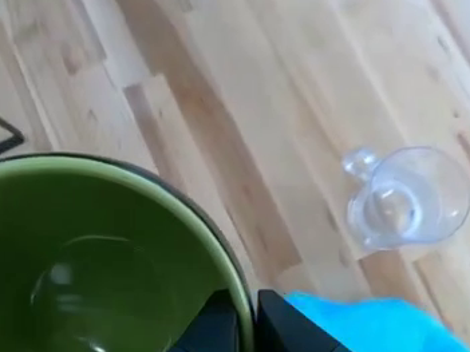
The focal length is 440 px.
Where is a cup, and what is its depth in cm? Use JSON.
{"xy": [407, 208], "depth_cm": 40.1}
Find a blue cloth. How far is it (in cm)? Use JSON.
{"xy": [395, 336], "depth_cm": 35.9}
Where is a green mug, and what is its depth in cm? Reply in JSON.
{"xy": [30, 284], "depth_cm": 14.0}
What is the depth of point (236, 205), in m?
0.415
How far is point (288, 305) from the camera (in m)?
0.095
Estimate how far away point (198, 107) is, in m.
0.432
